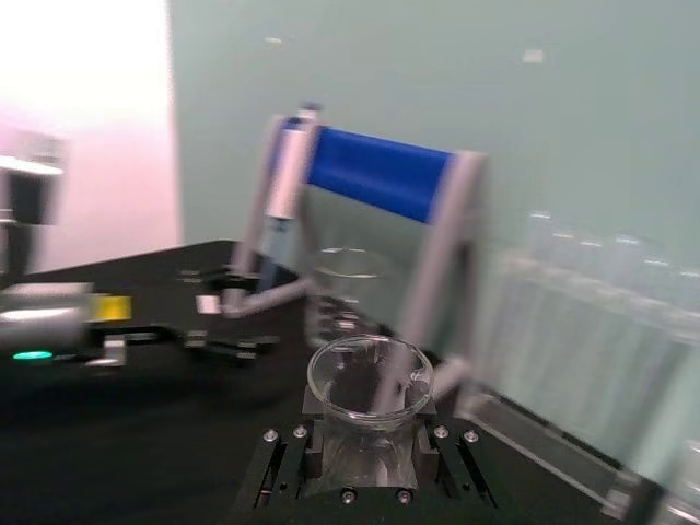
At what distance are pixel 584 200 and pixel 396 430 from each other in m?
0.342

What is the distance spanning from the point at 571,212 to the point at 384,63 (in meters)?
0.281

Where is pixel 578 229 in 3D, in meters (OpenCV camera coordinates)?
(0.217, -0.032, 0.402)

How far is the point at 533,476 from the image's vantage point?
389mm

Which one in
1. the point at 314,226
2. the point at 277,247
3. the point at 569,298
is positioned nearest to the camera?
the point at 569,298

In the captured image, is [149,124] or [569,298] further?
[149,124]

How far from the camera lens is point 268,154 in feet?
1.773

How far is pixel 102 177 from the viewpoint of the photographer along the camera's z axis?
3.017 feet

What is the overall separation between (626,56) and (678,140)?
0.080 metres

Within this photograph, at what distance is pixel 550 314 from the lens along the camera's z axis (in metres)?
0.431

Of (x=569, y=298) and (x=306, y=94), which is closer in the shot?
(x=569, y=298)

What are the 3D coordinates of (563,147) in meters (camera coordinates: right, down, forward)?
(0.200, -0.107, 0.396)

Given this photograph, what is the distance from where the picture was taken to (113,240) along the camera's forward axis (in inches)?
38.80

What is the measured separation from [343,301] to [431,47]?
30.0 centimetres

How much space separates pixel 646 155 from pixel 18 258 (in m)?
0.468

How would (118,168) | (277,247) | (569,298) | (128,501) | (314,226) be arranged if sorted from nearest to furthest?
(128,501), (569,298), (277,247), (314,226), (118,168)

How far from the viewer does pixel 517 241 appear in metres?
0.451

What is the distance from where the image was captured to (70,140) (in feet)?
2.801

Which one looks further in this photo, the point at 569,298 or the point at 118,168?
the point at 118,168

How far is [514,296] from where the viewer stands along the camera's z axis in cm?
40.7

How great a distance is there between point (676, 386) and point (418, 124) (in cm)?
36.4

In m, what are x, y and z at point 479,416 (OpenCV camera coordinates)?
(0.139, 0.162, 0.452)

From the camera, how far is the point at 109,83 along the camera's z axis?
0.862m
